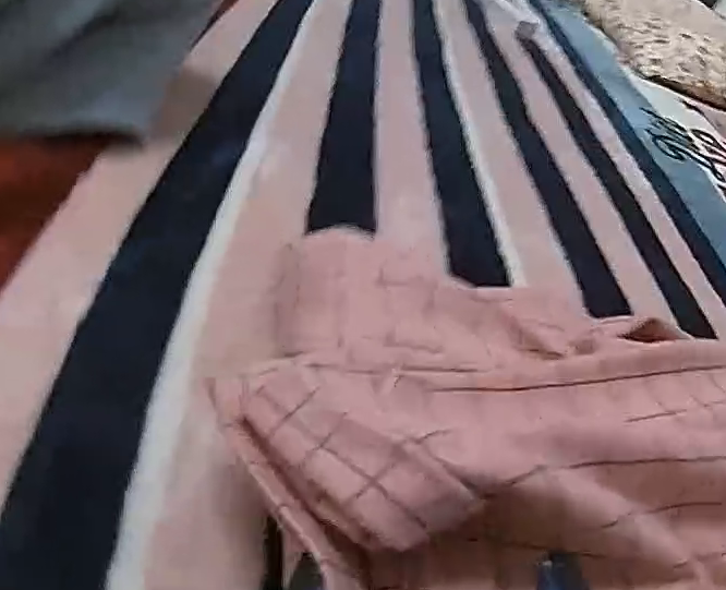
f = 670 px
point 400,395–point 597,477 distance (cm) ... 5
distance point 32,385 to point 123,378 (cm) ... 3
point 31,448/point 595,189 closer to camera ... point 31,448
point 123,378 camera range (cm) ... 20
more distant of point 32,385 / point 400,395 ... point 32,385
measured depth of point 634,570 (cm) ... 13
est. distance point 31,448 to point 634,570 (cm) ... 16
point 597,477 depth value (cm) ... 14
